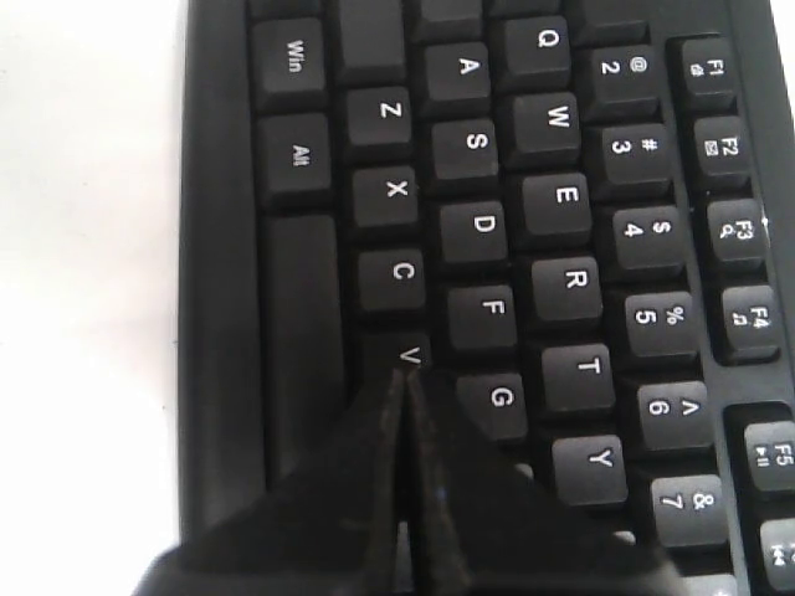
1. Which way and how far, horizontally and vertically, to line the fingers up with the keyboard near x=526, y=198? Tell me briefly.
Move 28 mm to the right and 41 mm up.
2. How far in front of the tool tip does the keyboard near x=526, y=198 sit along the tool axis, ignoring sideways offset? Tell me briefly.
About 34 mm, forward only.
